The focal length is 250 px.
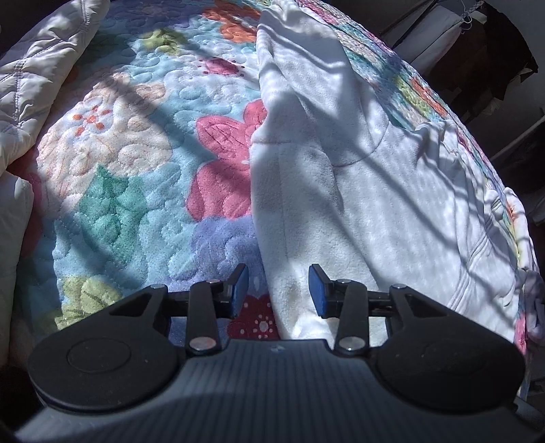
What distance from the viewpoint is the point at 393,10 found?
2.933 feet

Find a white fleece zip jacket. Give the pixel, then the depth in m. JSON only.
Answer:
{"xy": [358, 190], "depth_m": 0.252}

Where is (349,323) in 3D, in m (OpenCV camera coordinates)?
(0.022, 0.034, 0.069)

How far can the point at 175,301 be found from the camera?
3.52 inches

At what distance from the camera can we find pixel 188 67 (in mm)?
247

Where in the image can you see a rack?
(483, 61)

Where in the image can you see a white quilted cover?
(41, 68)

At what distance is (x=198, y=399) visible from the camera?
42 millimetres

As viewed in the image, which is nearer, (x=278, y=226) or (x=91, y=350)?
(x=91, y=350)

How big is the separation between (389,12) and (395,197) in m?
1.281

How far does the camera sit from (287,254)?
0.192 meters

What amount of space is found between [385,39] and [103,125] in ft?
4.486

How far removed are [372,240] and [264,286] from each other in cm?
11.7

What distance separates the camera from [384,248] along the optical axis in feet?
0.772

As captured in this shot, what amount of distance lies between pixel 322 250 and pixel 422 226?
0.166 metres

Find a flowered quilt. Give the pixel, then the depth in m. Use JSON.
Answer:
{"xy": [136, 153], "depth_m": 0.181}

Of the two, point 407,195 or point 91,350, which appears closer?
point 91,350

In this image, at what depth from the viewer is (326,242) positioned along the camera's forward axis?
0.650ft

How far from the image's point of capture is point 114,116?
185 mm

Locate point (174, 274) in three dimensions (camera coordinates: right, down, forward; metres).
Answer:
(-0.068, 0.043, 0.158)

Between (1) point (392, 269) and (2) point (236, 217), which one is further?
(1) point (392, 269)
